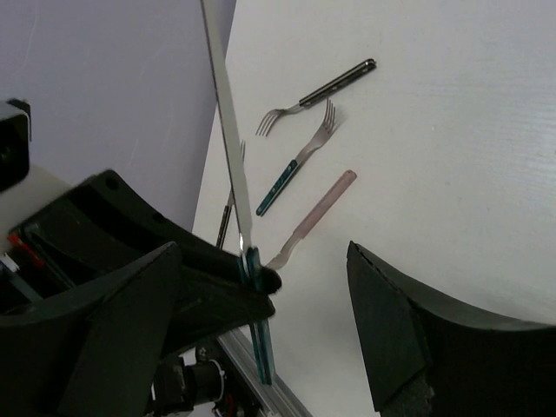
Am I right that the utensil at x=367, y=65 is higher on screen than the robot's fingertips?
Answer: yes
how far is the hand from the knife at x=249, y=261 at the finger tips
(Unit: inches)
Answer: ~1.2 inches
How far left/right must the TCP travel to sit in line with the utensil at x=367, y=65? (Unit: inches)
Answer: 4.1 inches right
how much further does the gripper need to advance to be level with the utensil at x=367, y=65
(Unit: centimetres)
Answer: ~28.0 centimetres
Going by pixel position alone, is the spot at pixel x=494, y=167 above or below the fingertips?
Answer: above
